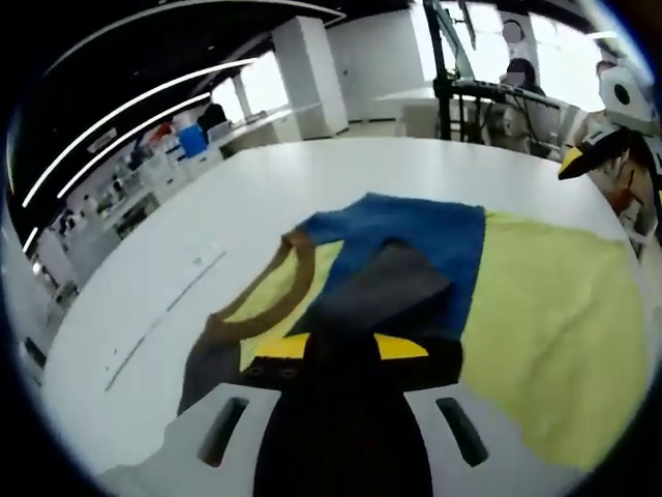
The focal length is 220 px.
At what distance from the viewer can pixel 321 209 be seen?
28.3 centimetres

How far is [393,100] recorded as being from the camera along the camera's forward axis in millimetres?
1572

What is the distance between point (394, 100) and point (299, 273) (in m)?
1.92

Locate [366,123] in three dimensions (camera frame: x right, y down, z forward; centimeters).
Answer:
(58.2, -257.2, 420.9)

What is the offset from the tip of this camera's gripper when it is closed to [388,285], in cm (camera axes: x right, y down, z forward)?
(4.0, -1.9, 3.8)

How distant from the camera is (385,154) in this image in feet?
1.30

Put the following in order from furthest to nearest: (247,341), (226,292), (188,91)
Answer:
(188,91), (226,292), (247,341)

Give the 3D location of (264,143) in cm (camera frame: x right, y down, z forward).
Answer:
(-99.5, -132.4, 257.9)

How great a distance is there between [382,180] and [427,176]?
69 mm

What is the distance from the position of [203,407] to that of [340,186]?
31.2 centimetres

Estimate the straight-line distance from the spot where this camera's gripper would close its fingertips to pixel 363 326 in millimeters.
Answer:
19

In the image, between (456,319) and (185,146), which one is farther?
(185,146)

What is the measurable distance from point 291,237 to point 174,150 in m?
6.06

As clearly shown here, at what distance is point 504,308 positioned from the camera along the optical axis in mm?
124

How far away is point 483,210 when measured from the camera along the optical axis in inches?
7.75

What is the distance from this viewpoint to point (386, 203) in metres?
0.25

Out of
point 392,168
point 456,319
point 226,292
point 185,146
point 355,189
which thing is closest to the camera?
point 456,319

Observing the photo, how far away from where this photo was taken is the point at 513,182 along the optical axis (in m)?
0.24

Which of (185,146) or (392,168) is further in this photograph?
(185,146)

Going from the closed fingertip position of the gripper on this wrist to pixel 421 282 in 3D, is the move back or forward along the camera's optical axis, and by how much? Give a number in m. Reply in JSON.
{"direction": "forward", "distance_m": 0.033}

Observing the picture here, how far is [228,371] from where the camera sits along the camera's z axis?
0.426 feet

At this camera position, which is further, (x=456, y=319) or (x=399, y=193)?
(x=399, y=193)

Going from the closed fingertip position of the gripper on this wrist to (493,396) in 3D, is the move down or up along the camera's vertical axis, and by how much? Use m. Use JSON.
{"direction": "down", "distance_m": 0.040}

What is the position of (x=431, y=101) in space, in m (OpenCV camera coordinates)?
(0.769, -1.179, 1.439)

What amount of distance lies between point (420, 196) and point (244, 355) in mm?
254

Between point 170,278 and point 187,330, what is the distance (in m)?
0.12

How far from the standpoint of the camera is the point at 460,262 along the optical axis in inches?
6.40
